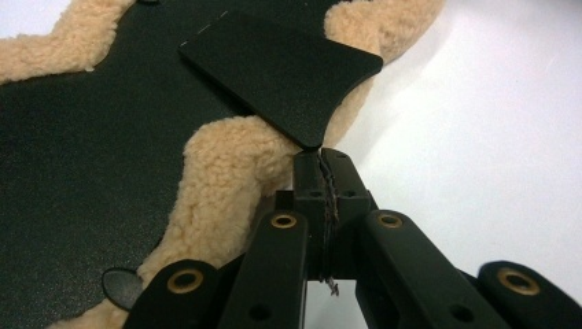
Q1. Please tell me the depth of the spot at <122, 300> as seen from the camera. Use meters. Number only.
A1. 0.08

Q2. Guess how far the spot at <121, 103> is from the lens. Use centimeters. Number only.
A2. 11

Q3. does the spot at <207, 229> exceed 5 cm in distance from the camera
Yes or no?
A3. Yes

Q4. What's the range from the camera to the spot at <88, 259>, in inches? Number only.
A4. 3

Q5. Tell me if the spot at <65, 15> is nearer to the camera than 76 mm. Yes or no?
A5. No

